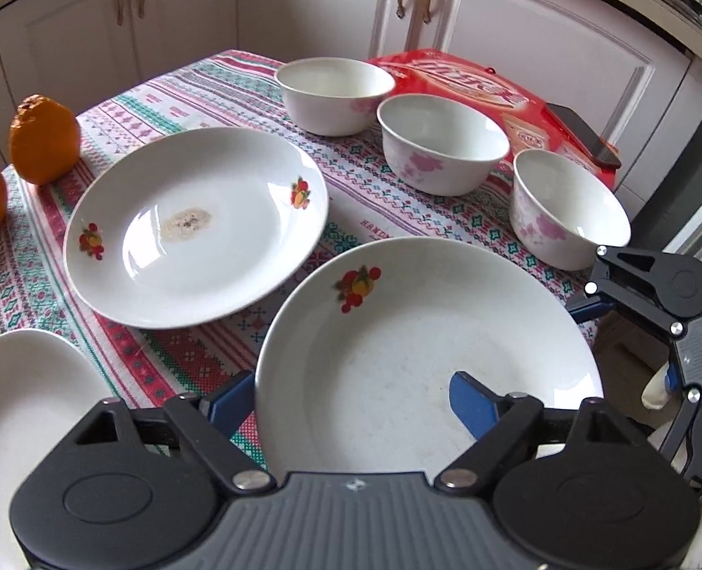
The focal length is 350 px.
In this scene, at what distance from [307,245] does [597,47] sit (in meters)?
0.712

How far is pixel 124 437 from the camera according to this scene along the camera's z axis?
6.7 centimetres

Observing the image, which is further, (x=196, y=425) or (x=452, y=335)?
(x=452, y=335)

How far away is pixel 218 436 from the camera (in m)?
0.074

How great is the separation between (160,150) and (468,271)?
244 mm

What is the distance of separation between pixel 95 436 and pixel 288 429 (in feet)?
0.275

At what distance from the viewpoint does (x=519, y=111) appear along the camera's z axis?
0.453 meters

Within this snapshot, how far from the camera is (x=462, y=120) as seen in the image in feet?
0.933

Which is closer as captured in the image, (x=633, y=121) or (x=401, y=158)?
(x=401, y=158)

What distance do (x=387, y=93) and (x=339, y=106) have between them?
45 mm

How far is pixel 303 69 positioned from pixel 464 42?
0.532 m

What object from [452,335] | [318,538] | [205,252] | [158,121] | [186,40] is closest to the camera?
[318,538]

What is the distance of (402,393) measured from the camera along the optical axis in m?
0.171

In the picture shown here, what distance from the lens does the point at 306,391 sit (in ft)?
0.514

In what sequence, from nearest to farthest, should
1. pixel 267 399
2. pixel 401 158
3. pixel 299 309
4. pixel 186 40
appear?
pixel 267 399
pixel 299 309
pixel 401 158
pixel 186 40

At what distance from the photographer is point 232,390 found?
0.381 feet

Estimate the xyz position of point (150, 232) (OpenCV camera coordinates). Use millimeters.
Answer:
(-142, -38, 219)

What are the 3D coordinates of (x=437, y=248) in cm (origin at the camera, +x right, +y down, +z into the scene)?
(4.9, -2.1, 19.6)

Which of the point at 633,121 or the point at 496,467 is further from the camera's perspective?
the point at 633,121

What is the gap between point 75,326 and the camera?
0.175 metres

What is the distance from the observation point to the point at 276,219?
236 mm

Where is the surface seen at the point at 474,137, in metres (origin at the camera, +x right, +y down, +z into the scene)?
(0.109, -0.132, 0.282)

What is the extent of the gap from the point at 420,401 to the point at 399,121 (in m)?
0.225
